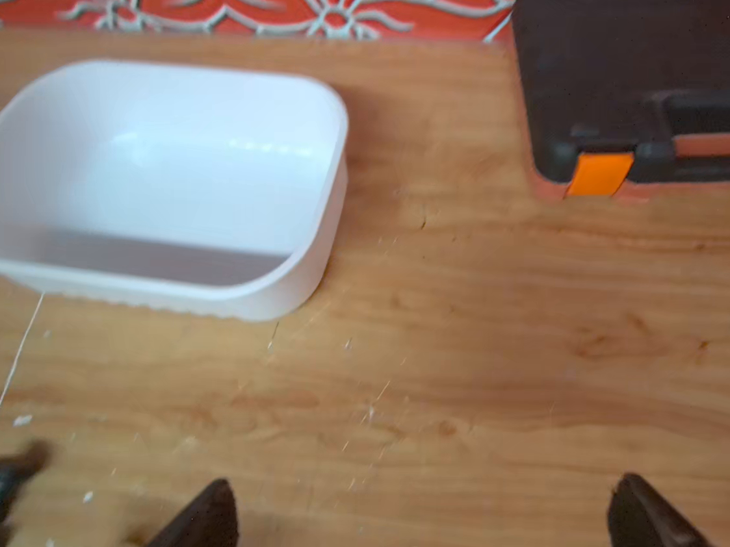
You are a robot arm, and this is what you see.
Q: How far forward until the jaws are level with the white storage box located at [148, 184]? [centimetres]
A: Around 27.4 centimetres to go.
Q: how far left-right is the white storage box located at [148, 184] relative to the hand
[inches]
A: Roughly 9.0 inches left.
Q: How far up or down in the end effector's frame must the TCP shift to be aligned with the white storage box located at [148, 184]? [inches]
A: Move 1.0 inches down.
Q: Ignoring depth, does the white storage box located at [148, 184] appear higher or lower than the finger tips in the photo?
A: In the photo, the white storage box located at [148, 184] appears higher than the finger tips.
